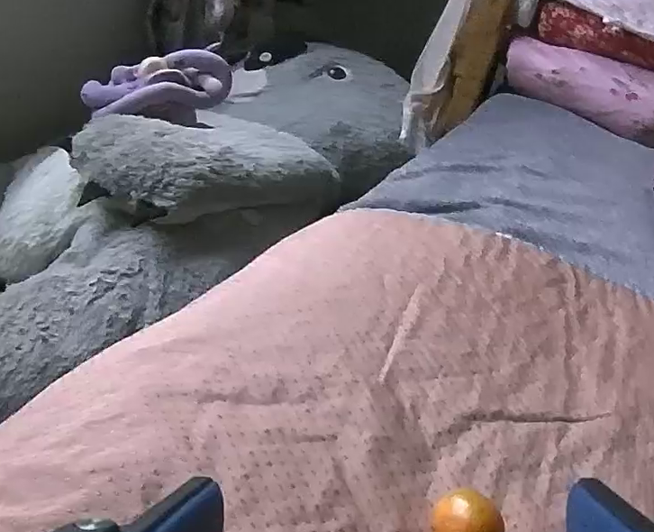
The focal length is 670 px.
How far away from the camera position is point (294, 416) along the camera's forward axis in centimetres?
36.2

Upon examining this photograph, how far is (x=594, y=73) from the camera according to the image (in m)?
1.20

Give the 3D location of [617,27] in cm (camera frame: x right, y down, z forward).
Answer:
(54.4, -47.2, 115.8)

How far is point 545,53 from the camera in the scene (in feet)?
4.09

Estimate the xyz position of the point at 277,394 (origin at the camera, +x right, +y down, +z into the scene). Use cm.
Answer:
(-2.9, 7.1, 37.4)

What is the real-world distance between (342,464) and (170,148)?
0.62m

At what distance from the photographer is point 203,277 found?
0.85 m

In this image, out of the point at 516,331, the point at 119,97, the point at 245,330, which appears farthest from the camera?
the point at 119,97

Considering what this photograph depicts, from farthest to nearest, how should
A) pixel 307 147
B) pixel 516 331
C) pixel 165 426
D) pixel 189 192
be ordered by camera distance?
1. pixel 307 147
2. pixel 189 192
3. pixel 516 331
4. pixel 165 426

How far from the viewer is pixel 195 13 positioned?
1414 mm

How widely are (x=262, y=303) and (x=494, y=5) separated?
1.08 m

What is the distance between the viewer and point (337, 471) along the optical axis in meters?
0.34

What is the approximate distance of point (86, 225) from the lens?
83.9 centimetres

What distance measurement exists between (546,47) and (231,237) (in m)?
0.77

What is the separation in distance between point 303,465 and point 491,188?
1.637ft

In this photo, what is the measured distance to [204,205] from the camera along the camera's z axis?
2.856 ft

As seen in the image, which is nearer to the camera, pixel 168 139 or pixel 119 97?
pixel 168 139

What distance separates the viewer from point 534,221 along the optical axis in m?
0.70

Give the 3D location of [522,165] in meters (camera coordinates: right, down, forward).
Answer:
(0.256, -0.136, 0.861)

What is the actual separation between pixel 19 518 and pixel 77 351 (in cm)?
49.5

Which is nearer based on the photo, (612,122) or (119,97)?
(119,97)

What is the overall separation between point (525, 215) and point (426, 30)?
4.112 feet

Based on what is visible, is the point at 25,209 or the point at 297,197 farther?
the point at 297,197
